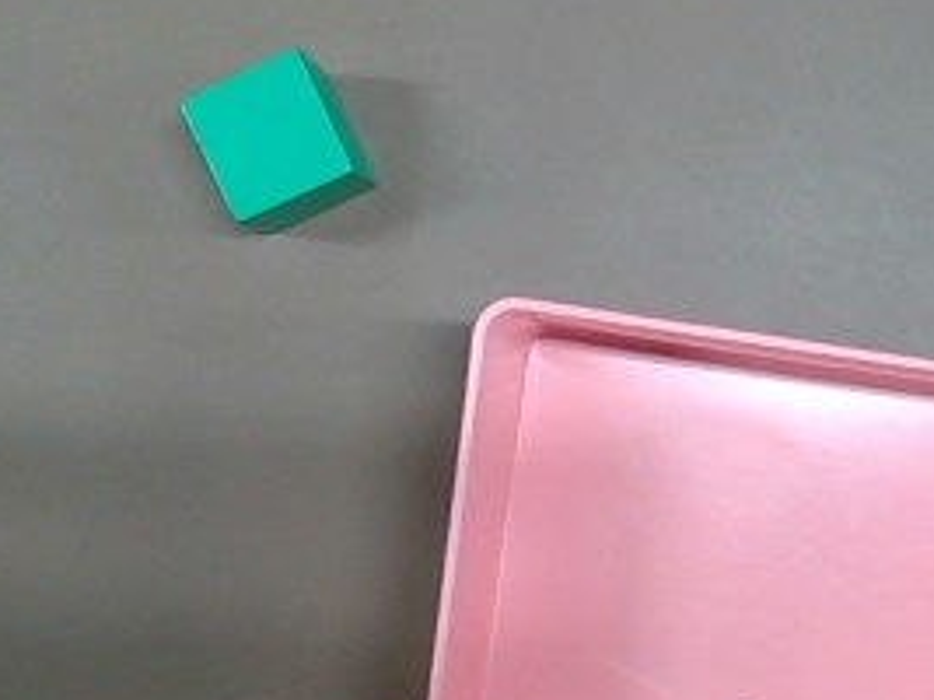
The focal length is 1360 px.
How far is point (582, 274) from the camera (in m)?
0.55
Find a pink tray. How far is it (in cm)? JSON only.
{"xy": [781, 635], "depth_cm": 57.2}
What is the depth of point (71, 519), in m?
0.56
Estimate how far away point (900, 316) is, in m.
0.56
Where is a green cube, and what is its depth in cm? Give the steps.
Position in the image: (278, 138)
Edge pixels: (242, 70), (314, 214)
Apparent size = sqrt((314 - 242)^2 + (214 - 70)^2) = 161 px
True size ≈ 5.7 cm
Distance = focal length * true size / apparent size = 1360 * 5.7 / 161 = 48.1 cm
